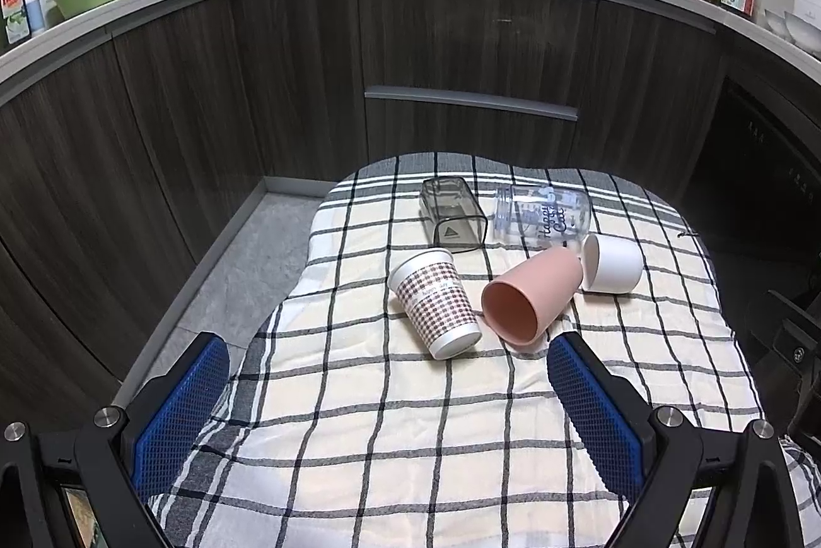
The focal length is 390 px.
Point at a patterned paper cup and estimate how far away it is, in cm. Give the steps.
Location: (425, 282)
Endpoints: (413, 256), (460, 352)
Size in the image = √((460 - 413)² + (352 - 256)²) = 107 px
Real size ≈ 10.1 cm
Distance = focal length × real size / size in the image = 390 × 10.1 / 107 = 36.8 cm
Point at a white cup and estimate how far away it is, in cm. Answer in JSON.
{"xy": [611, 262], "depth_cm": 37.0}
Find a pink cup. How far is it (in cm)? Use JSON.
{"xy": [512, 310], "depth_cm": 37.9}
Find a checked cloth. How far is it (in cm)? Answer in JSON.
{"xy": [359, 473], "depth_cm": 27.2}
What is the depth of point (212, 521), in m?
0.210
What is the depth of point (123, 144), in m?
0.652
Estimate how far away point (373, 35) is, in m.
0.899
